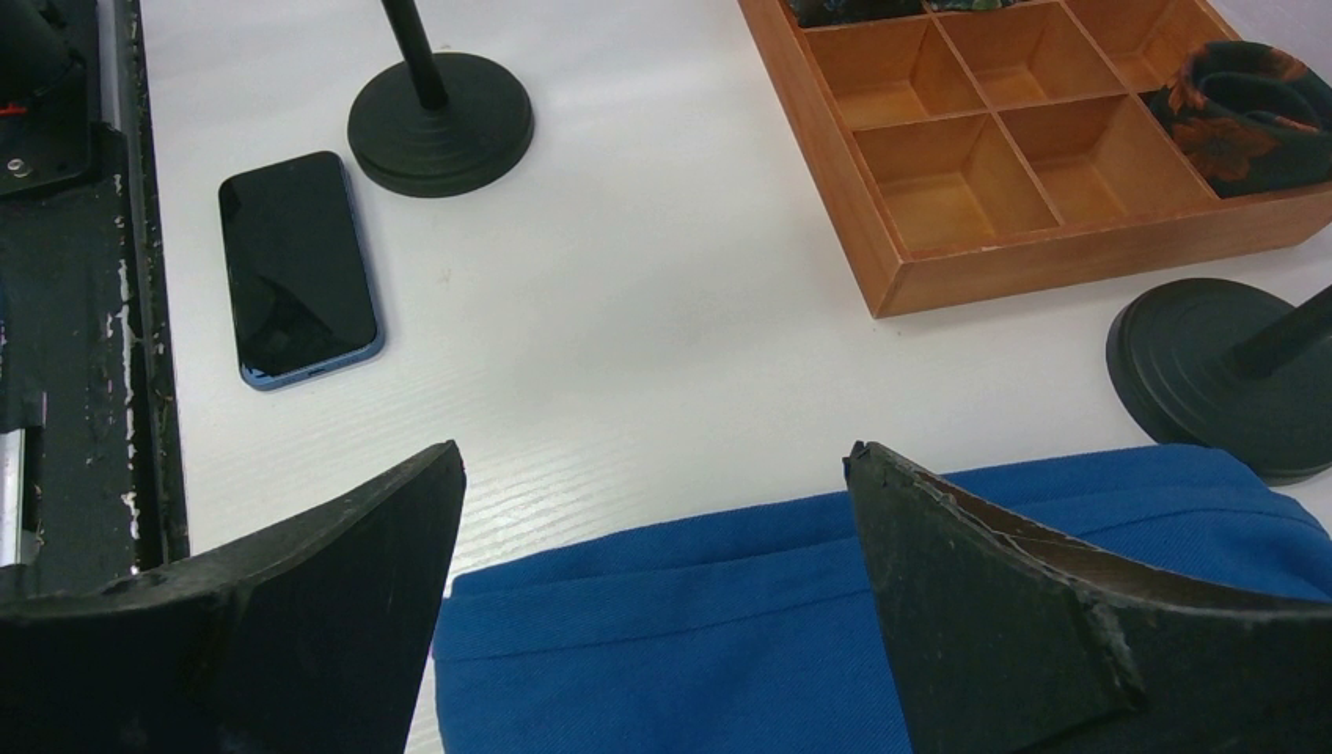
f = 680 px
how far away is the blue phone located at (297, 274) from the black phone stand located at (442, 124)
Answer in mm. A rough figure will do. ~121 mm
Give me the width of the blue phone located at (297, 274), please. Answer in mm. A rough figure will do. ~70 mm
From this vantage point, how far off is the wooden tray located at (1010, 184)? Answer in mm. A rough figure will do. ~364 mm
